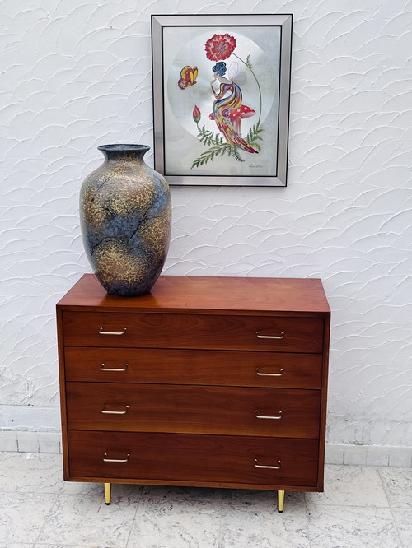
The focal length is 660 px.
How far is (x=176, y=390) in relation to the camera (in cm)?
227

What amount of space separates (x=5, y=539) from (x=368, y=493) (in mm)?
1330

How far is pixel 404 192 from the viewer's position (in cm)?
244

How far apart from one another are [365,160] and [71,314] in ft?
3.94

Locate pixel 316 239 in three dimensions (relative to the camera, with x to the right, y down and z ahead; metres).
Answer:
(0.42, -0.13, 2.51)

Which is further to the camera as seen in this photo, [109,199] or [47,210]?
[47,210]

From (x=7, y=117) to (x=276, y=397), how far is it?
4.73ft

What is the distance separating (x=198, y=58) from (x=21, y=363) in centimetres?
141

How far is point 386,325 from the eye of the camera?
2566 mm

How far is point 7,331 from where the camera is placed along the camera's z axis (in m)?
2.69

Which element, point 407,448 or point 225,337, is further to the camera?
point 407,448

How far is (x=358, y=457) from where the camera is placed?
2.68m

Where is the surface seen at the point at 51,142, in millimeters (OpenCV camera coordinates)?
(-587, -500, 2490)

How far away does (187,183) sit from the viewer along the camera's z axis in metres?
2.48

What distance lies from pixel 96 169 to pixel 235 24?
2.36ft

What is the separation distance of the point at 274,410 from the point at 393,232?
0.82 m

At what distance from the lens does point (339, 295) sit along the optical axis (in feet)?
8.38

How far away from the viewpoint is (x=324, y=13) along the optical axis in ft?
7.59

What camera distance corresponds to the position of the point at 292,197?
2480mm

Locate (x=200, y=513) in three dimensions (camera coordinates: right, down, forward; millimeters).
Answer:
(-19, 866, 2375)

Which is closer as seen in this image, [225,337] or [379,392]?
[225,337]
